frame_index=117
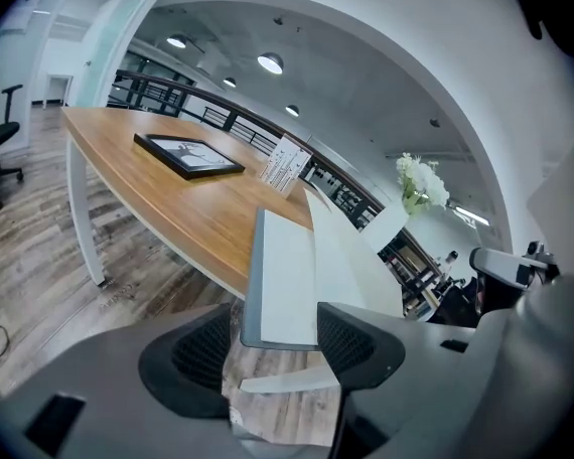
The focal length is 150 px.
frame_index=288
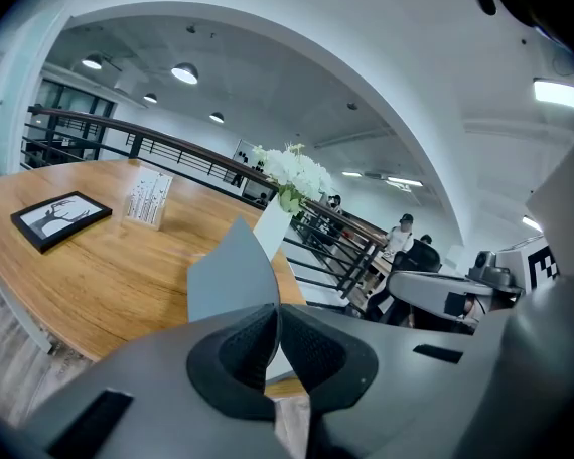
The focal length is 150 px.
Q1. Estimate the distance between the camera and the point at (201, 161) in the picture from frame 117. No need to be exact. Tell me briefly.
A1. 0.25 metres from the camera.

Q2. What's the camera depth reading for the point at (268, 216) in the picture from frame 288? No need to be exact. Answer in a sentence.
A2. The point at (268, 216) in the picture from frame 288 sits about 0.33 metres away.

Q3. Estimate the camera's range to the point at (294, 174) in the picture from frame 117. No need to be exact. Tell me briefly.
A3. About 0.39 metres from the camera.

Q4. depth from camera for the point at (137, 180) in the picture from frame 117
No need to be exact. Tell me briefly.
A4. About 0.12 metres from the camera.

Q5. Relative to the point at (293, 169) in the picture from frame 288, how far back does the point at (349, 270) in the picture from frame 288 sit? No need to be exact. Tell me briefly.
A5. About 1.54 metres.

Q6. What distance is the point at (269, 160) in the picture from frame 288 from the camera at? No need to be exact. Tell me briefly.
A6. Close to 0.26 metres.

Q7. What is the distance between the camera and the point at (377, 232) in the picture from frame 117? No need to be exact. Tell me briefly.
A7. Roughly 0.37 metres from the viewpoint.

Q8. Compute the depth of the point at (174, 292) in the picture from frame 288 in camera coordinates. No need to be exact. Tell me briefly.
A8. Roughly 0.20 metres.

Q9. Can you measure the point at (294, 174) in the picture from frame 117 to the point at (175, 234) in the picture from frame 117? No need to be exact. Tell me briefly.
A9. Somewhere around 0.33 metres.

